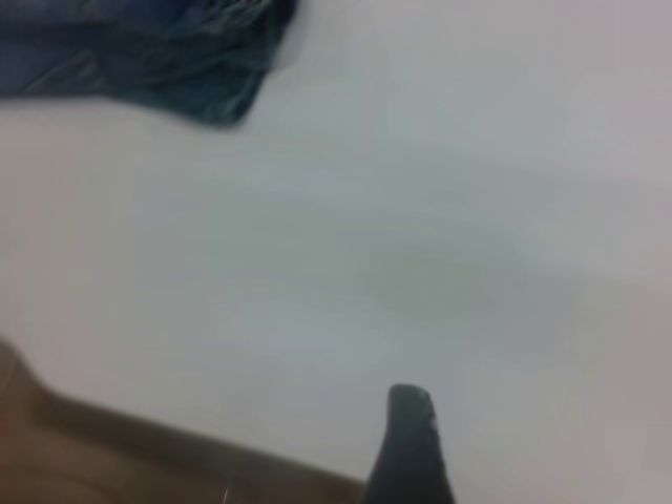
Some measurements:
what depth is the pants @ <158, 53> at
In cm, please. 45.4cm from the camera.
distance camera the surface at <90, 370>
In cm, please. It's about 39.3cm away.
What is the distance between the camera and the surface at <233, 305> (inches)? 16.0in, roughly.
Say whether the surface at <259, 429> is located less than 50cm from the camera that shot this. Yes.
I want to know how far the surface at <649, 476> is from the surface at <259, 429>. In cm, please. It's about 22.1cm.
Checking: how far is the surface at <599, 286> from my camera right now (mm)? Depth: 403mm.
